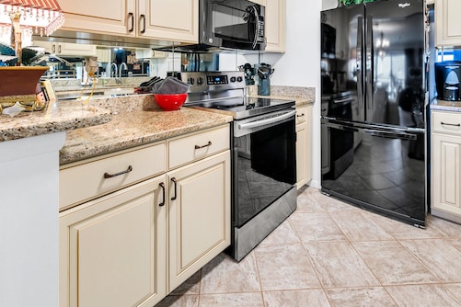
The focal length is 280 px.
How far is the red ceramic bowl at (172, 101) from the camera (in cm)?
180.6
